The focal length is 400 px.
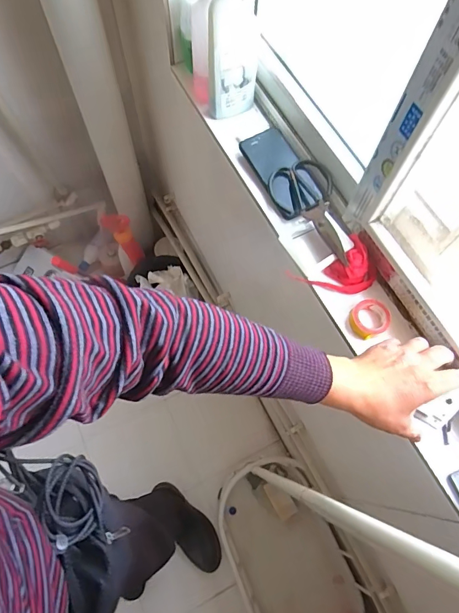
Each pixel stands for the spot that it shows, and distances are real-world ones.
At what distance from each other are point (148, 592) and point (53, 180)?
4.533 feet

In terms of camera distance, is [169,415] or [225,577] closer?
[225,577]

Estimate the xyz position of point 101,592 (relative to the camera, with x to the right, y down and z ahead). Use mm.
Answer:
(-143, 319, 450)

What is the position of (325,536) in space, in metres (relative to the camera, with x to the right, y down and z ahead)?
(0.302, 0.719, 1.261)

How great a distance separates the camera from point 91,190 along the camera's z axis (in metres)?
1.464

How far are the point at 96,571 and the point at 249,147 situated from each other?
26.29 inches

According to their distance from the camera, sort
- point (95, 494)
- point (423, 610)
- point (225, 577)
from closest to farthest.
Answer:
point (95, 494)
point (423, 610)
point (225, 577)

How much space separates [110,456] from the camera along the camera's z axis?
4.668ft

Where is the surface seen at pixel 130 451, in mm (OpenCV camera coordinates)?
(-354, 518, 1437)

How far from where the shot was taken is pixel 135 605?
49.06 inches

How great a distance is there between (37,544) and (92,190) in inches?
50.55

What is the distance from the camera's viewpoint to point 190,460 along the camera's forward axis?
1.425 metres

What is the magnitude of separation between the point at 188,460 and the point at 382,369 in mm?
1115

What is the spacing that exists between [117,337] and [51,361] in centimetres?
5.3

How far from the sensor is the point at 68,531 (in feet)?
1.496

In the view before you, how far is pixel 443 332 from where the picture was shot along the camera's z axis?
0.551m

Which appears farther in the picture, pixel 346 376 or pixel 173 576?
pixel 173 576

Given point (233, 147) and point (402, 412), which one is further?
point (233, 147)

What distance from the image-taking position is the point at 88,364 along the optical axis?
0.855 feet

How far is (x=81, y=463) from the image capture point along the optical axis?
1.581 ft

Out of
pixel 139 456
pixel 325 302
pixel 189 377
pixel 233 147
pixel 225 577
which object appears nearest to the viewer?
pixel 189 377

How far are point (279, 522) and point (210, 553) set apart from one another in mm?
237

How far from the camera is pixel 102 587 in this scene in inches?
17.72
